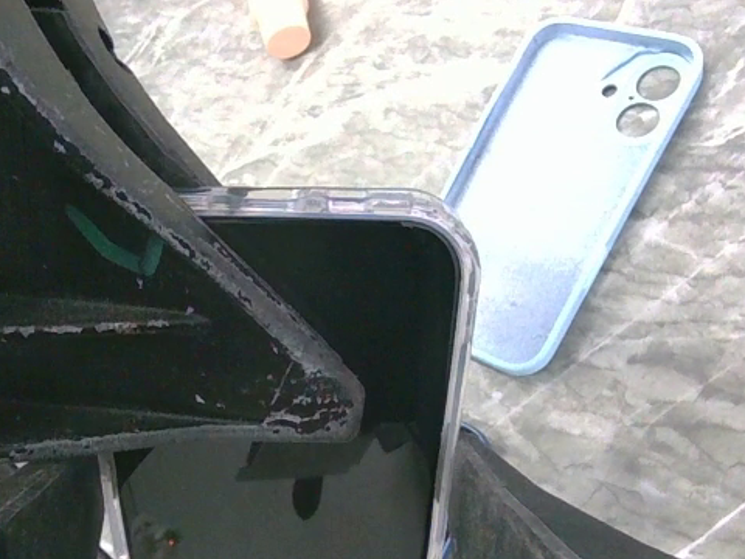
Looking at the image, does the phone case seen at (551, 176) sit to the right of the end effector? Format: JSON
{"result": true}

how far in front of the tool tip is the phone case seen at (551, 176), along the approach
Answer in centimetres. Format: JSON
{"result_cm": 16.8}

